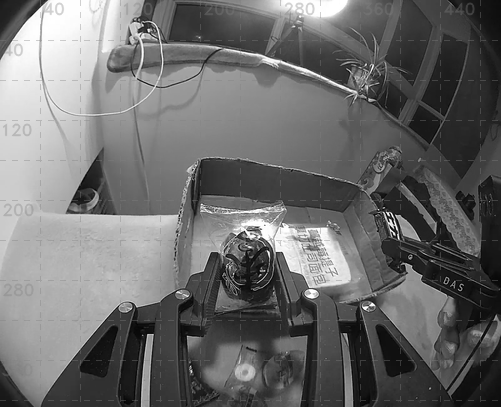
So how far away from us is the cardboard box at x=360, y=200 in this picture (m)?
Around 0.275 m.
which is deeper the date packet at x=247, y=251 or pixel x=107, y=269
Pixel x=107, y=269.
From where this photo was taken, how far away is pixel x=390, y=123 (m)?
Around 0.622 m.
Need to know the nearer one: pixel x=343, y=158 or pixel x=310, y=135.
Pixel x=310, y=135.
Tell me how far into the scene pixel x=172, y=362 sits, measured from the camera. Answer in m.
Around 0.041 m.
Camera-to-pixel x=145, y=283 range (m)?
Around 0.164 m.
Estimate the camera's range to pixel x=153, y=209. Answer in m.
Around 0.745 m.
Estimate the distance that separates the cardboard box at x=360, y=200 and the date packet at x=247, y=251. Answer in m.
Around 0.250 m.
